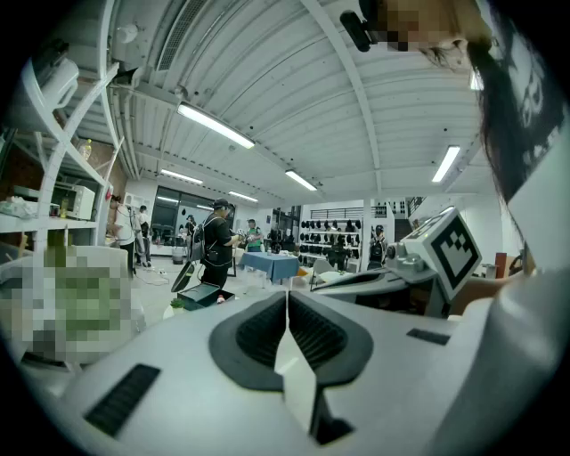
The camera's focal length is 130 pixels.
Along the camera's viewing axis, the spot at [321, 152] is 2480 mm out.
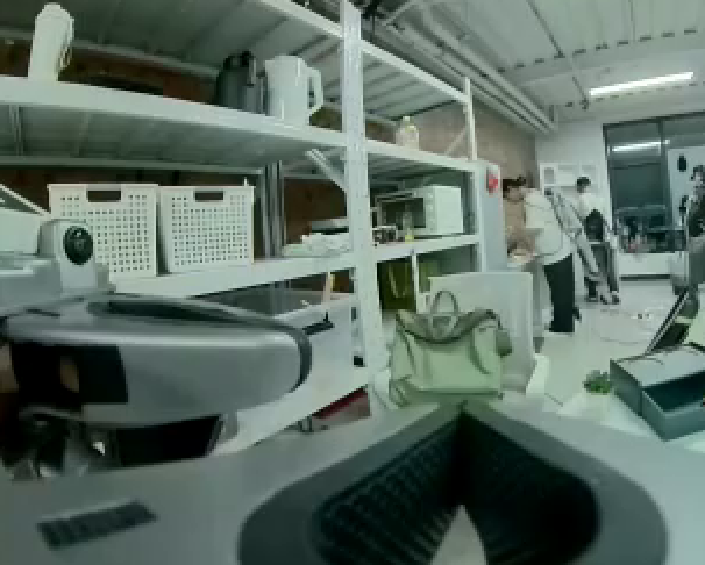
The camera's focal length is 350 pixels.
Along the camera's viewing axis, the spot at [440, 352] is 1305 mm out.
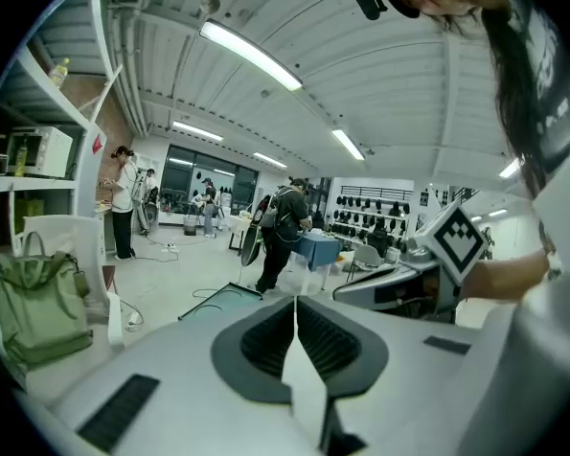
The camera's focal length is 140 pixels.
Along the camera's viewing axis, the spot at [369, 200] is 3341 mm out.
